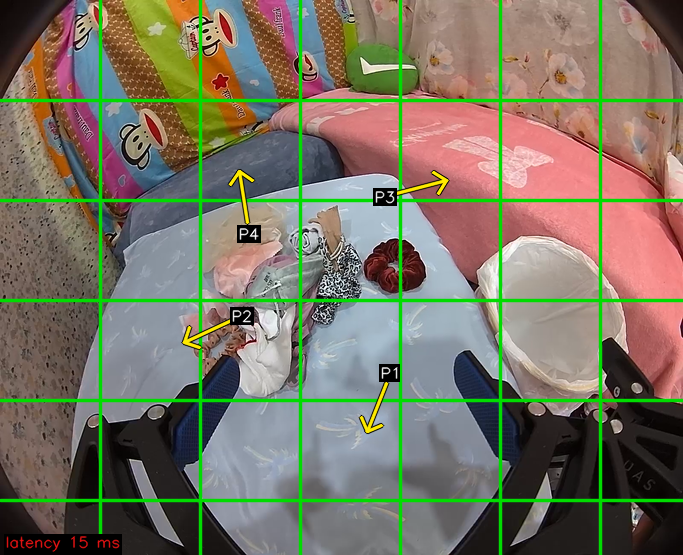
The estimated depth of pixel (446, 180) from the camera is 46.9 centimetres.
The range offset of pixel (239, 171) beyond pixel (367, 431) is 49.1 centimetres.
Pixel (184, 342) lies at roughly 30.5 centimetres from the camera.
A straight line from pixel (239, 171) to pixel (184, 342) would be 58.8 centimetres long.
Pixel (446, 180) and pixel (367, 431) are 45.9 centimetres apart.
